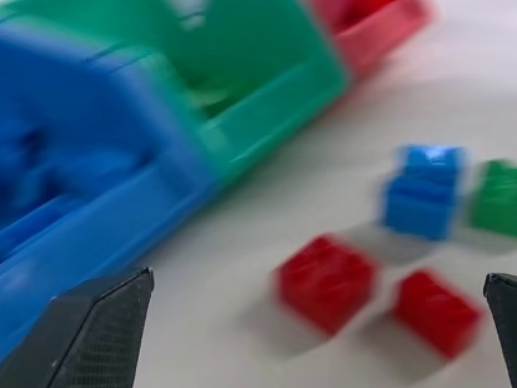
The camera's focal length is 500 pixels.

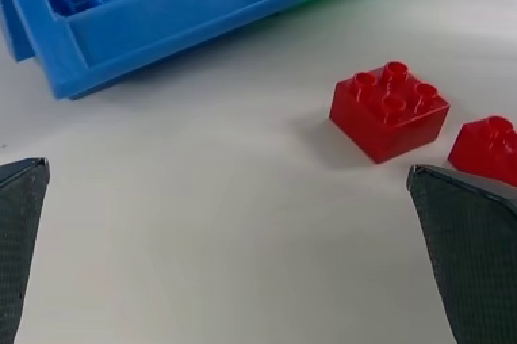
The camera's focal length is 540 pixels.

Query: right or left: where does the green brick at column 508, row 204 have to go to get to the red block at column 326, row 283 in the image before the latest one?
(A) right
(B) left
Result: (B) left
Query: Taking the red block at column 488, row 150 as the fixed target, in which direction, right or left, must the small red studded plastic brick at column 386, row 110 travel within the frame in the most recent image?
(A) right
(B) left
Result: (A) right
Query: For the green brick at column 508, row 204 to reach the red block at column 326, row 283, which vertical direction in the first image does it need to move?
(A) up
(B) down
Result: (B) down
